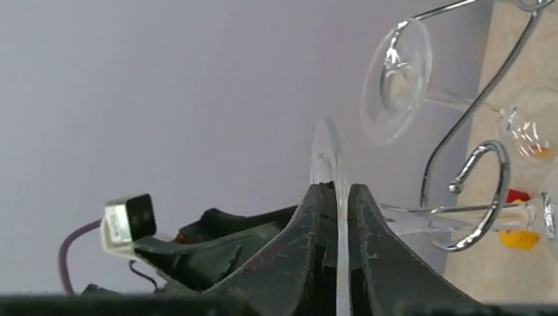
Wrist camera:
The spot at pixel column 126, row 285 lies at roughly 32.2 inches from the camera.
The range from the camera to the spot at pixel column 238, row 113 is 33.8 inches.
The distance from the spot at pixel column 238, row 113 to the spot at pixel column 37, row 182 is 12.0 inches.
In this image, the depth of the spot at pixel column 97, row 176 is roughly 32.3 inches.
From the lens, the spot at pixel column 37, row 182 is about 31.8 inches away.
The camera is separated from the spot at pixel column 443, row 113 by 36.2 inches.
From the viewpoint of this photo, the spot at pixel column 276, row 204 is 33.9 inches away.
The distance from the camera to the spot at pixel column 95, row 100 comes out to 32.4 inches.
